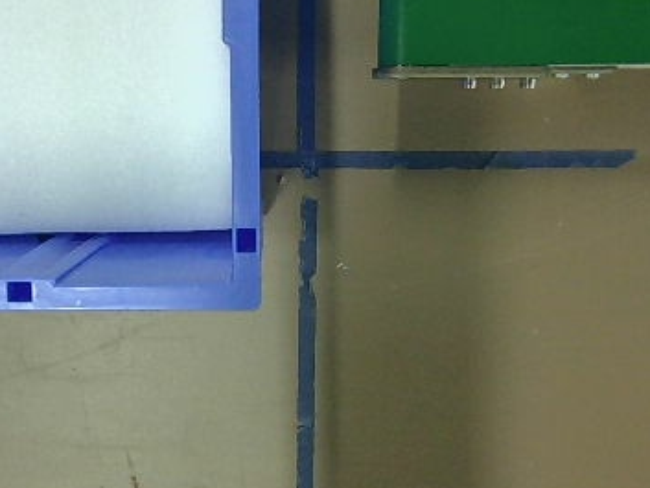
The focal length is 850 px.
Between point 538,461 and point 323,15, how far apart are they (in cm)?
28.7

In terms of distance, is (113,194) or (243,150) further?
(113,194)

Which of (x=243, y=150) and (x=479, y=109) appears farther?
(x=479, y=109)

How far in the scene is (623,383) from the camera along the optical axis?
51.1 centimetres

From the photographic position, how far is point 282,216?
1.597ft

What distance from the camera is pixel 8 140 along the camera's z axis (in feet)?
1.44

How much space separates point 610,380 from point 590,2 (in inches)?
8.68

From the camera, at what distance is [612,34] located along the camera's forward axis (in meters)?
0.41

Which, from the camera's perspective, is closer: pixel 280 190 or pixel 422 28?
pixel 422 28

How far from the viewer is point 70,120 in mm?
440

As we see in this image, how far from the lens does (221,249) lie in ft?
1.41

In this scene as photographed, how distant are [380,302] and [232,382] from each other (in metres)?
0.10

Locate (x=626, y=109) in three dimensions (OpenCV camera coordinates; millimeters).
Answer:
(167, -75, 489)

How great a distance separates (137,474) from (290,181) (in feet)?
0.65

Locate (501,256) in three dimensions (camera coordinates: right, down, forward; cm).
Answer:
(10.0, 0.7, 49.7)

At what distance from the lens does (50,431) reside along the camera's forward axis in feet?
1.63

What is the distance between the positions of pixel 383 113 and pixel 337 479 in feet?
0.71

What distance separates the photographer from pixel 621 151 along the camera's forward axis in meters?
0.49

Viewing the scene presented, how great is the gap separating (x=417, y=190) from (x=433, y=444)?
0.494 feet

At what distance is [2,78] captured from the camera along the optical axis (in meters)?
0.43

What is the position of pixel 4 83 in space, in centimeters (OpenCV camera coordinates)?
(-16.8, -8.4, 43.5)

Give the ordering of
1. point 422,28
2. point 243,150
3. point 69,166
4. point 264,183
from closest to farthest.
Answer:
point 243,150, point 422,28, point 69,166, point 264,183

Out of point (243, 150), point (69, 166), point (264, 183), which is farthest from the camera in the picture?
point (264, 183)
